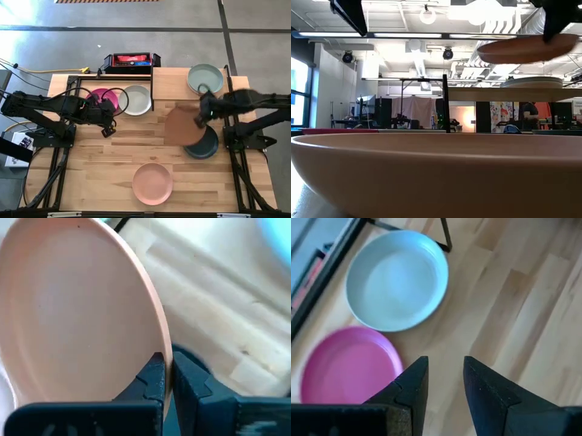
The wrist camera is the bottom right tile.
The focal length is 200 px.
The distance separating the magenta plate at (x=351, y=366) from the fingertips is 11.9 in.
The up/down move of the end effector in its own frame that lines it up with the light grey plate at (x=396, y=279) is 0.6 in up.
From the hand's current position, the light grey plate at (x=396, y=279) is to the left.
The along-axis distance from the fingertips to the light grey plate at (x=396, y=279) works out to 11.8 in.
